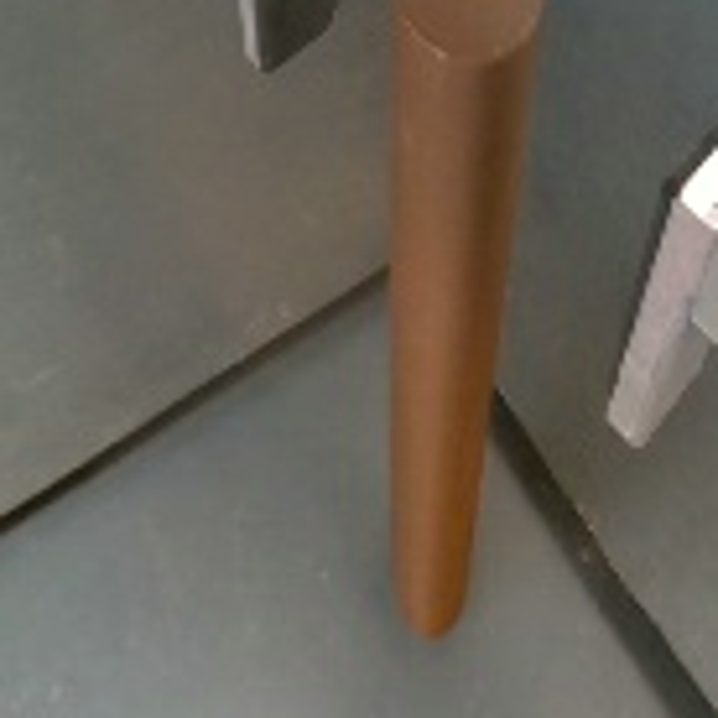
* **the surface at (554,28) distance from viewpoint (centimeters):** 25.5
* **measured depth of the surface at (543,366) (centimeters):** 24.6
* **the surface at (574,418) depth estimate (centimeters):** 23.7
